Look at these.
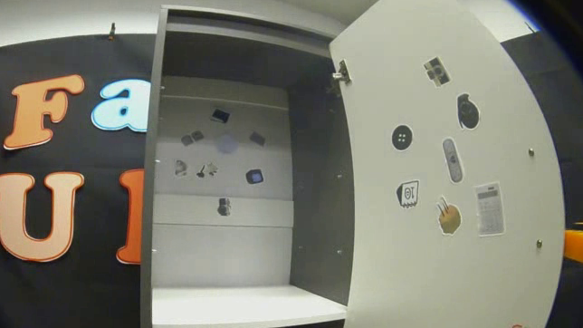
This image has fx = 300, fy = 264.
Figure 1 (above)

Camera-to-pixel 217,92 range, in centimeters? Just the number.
78.0
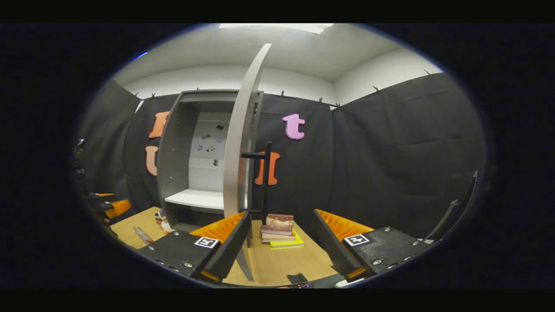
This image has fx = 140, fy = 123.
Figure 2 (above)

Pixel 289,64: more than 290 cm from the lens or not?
no
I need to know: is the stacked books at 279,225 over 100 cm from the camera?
no
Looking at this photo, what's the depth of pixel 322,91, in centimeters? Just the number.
194.9
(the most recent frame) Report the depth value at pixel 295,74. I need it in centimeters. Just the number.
184.4
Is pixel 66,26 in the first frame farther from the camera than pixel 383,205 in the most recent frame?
yes
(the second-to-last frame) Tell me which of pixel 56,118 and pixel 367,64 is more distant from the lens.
pixel 56,118
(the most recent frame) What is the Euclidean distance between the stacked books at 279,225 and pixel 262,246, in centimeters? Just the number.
19.5
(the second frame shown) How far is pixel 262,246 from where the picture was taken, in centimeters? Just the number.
56.1
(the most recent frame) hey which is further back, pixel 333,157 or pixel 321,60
pixel 321,60
